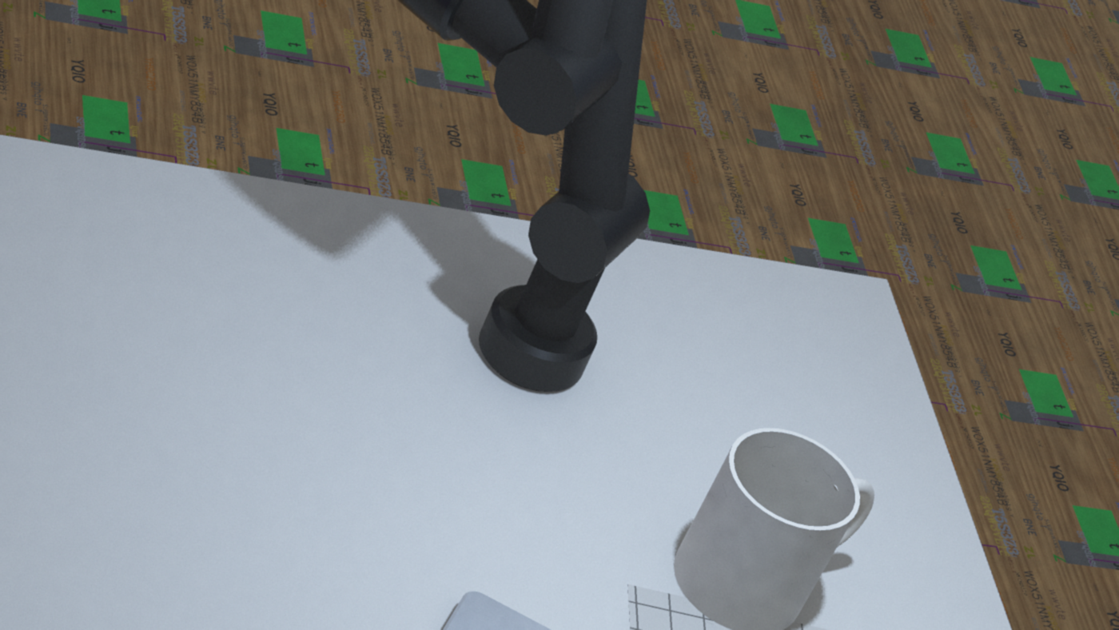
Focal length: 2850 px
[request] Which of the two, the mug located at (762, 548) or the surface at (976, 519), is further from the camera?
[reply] surface at (976, 519)
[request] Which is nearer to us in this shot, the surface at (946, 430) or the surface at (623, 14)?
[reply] surface at (623, 14)
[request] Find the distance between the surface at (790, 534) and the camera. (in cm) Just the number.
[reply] 172
